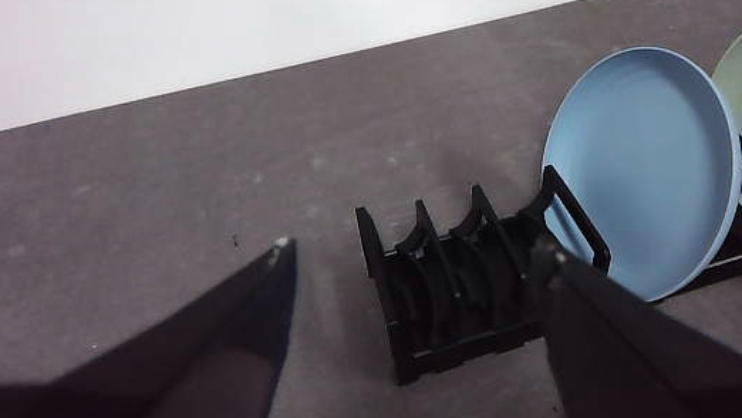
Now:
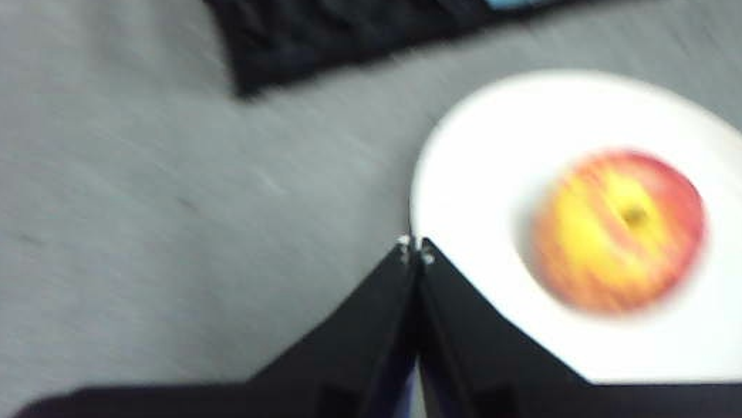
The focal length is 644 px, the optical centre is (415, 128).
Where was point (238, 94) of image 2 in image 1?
[401, 381]
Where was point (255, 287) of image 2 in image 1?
out of view
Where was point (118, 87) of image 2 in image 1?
[315, 368]
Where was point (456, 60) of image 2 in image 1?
hidden
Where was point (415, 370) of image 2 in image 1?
on the gripper
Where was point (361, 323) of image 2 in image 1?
on the gripper
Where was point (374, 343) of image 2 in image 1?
on the gripper
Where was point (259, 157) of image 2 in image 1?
out of view
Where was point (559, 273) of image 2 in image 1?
out of view
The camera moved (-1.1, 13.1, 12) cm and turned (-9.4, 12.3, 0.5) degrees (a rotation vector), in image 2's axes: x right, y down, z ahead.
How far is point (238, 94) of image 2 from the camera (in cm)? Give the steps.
Same point in image 1: (401, 381)
Lens distortion: small
Corrected for the turn = (401, 381) rotated by (9.4, -12.3, -0.5) degrees = (266, 271)
Parallax in y = 271 − 94 = 177 px
Pixels from centre = 271 − 128 = 143 px
Depth = (focal length × move down − pixels from centre × move ahead) ÷ parallax = (644 × 13.1 − 143 × 12) ÷ 177 = (8436.4 − 1716) ÷ 177 = 6720.4 ÷ 177 = 38.0 cm
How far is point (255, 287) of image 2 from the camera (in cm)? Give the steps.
Same point in image 1: out of view, so can't triangulate
Estimated depth ≈ 30.9 cm
